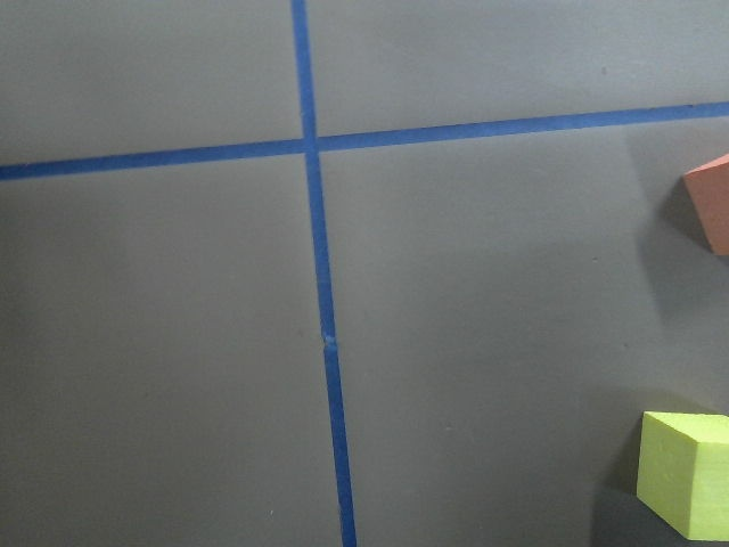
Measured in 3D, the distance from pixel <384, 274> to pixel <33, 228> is 24.0 centimetres.
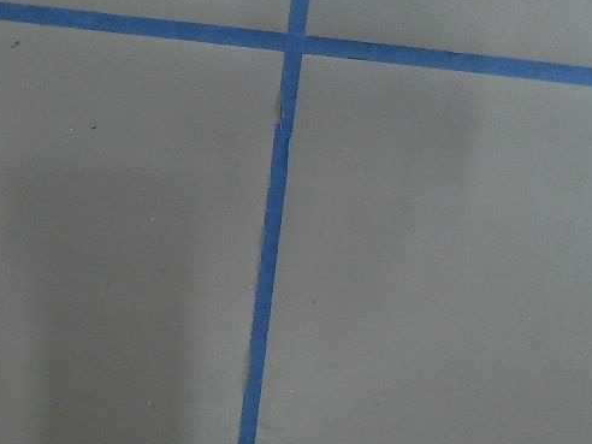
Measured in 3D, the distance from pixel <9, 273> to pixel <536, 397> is 32.0 centimetres.
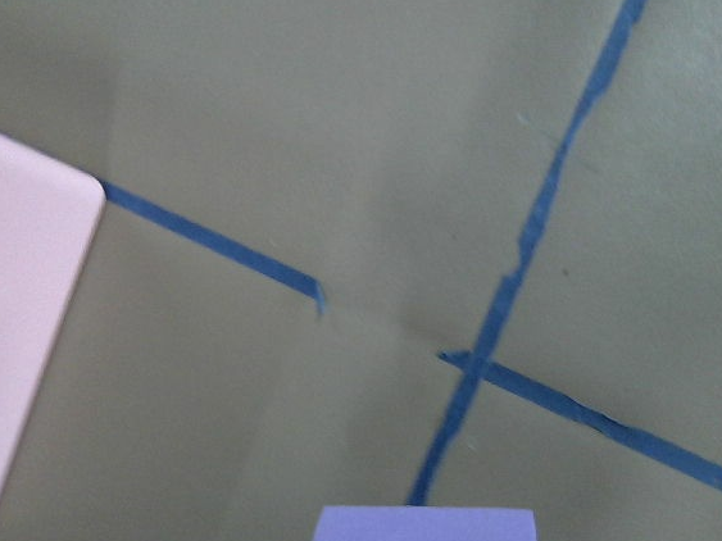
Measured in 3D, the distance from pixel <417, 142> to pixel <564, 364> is 13.6 centimetres.
